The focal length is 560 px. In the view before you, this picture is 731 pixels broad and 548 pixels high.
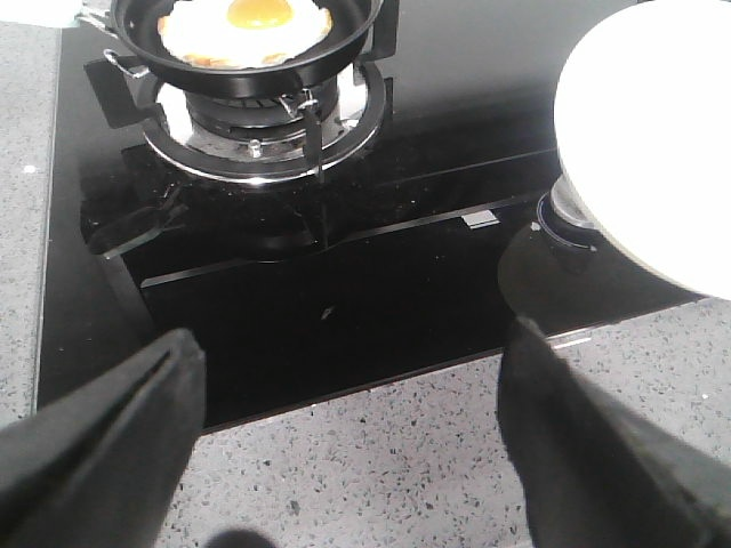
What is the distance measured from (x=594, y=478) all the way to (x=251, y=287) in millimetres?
253

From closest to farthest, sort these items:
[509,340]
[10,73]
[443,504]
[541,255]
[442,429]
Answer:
1. [509,340]
2. [443,504]
3. [442,429]
4. [541,255]
5. [10,73]

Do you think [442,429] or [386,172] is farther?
[386,172]

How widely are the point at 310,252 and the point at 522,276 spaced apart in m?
0.123

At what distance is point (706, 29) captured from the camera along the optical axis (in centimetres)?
30.8

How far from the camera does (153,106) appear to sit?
0.377 metres

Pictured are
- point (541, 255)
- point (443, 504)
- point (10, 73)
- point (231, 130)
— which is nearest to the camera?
point (443, 504)

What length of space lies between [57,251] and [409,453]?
0.231 meters

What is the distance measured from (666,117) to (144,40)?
304mm

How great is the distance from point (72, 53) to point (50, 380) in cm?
30.2

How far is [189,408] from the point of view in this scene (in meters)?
0.099

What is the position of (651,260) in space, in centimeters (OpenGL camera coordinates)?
(12.4, -0.5, -24.6)

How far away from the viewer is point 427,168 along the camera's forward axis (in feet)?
1.232

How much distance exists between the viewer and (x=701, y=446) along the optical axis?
0.261m

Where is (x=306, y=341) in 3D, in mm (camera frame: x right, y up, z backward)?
(-31, -48, -291)

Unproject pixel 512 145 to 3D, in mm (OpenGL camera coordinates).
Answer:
(101, 72, -390)

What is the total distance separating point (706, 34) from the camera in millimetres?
307

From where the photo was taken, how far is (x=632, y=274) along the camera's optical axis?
321 millimetres

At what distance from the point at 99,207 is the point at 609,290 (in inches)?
12.09

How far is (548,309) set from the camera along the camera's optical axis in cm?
30.5

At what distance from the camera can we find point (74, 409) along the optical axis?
7.6cm

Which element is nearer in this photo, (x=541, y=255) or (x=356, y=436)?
(x=356, y=436)

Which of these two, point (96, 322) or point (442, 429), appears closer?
point (442, 429)
